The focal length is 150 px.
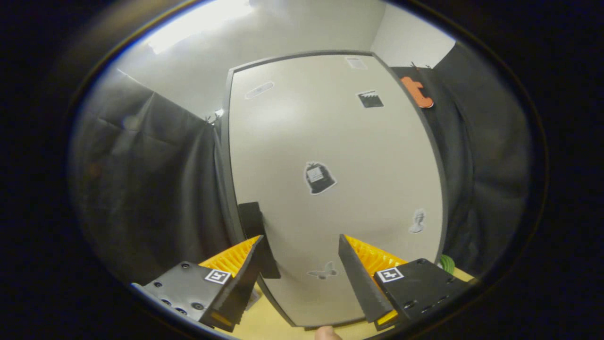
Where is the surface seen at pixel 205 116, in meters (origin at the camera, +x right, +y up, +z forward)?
(-0.805, 0.550, 0.963)

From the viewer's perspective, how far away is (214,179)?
837mm

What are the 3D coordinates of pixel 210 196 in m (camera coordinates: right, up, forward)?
(-0.553, -0.132, 0.764)

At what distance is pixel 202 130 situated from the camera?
0.82 meters

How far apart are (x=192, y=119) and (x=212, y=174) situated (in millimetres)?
446

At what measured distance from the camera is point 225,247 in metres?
0.71

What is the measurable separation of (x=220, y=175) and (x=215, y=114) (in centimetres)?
59.1

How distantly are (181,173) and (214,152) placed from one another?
1.025 ft

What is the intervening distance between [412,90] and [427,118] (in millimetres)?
208

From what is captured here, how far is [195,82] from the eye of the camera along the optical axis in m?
1.00

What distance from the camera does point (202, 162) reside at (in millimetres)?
781

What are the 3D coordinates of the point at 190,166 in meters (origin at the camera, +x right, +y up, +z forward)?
(-0.646, 0.059, 0.691)

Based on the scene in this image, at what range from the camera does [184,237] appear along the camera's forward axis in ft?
1.72

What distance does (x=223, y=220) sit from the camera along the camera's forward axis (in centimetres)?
79.1

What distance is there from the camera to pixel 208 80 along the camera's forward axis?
108.0 cm

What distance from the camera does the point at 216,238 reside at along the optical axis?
0.69 metres
